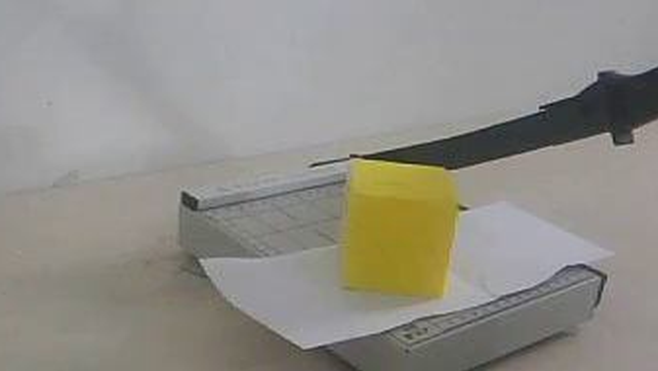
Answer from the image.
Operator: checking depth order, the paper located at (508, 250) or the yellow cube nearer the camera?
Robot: The yellow cube.
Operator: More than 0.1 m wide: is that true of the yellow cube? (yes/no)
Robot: No.
